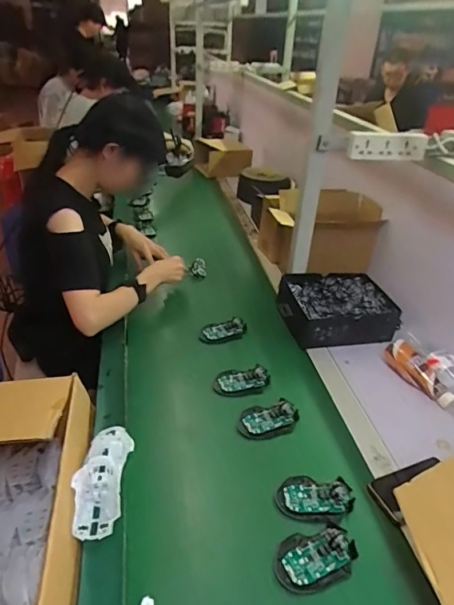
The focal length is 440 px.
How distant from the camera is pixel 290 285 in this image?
1058 mm

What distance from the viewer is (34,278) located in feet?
3.92

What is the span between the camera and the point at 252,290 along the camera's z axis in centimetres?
148.6

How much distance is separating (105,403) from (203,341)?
0.27 meters

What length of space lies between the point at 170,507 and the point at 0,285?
0.82 metres

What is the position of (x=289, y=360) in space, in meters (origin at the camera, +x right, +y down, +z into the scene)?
(0.136, 0.126, 0.949)

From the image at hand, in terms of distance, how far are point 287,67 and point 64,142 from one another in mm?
1831

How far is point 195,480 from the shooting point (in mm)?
718

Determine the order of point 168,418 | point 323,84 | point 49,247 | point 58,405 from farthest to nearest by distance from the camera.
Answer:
1. point 49,247
2. point 323,84
3. point 168,418
4. point 58,405

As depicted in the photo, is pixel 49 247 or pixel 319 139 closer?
pixel 319 139

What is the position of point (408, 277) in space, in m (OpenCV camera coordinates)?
(0.474, -0.066, 1.145)

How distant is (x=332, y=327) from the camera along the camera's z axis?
0.97m

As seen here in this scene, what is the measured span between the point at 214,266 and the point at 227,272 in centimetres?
5.3

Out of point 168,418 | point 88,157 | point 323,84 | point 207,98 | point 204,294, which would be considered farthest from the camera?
point 207,98

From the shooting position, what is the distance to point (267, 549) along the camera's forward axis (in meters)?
0.62

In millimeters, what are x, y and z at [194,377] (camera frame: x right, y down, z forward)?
(-65, 150, 881)

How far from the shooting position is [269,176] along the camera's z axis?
5.636 ft

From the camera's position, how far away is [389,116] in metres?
1.59

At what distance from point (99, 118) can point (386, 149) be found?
0.64 metres

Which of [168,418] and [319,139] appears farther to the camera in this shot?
[319,139]

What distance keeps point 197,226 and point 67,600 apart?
1192 millimetres

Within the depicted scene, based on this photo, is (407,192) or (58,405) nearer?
(58,405)

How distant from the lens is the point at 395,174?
102.2cm
